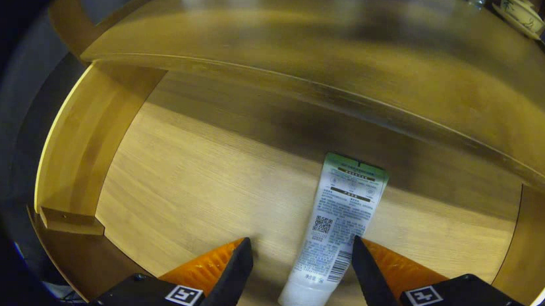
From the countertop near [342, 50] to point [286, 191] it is 13.2 centimetres.
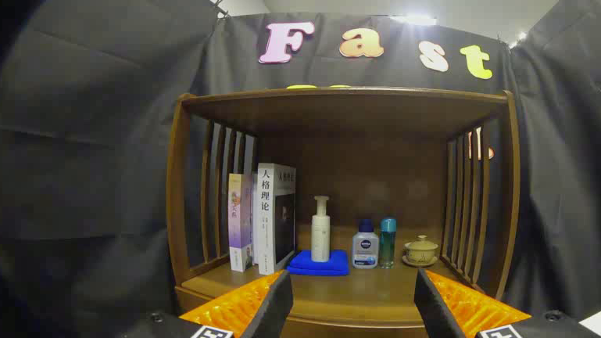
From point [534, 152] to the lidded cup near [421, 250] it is 87.4 centimetres.
